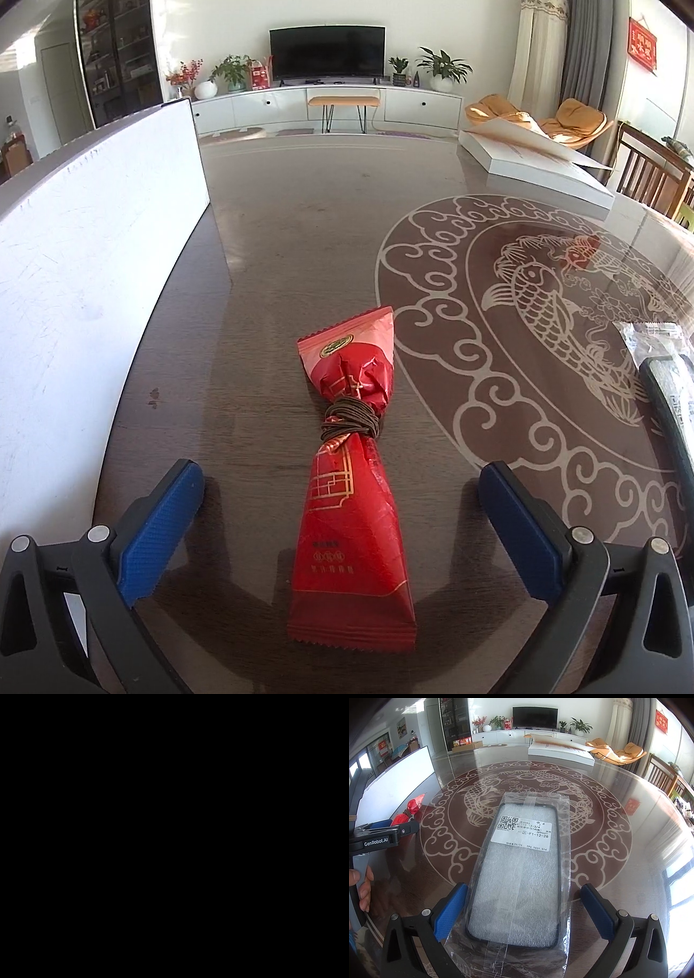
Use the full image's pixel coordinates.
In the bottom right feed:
### Please compare the packet at (413, 805) and the flat white box at (560, 754) and say which is nearer to the camera.
The packet

### Report the depth value at pixel (591, 833).
Around 150 mm

### how far away is pixel (583, 774) from the camera in this shot
Around 258 mm

### Which of pixel (570, 859) and pixel (505, 740) is at the front, depth-wise?
Pixel (570, 859)

### Along the viewing direction, how far away is pixel (545, 912)?
Around 91 mm

### I want the one farther from the camera, pixel (416, 873) or pixel (562, 796).
Pixel (562, 796)

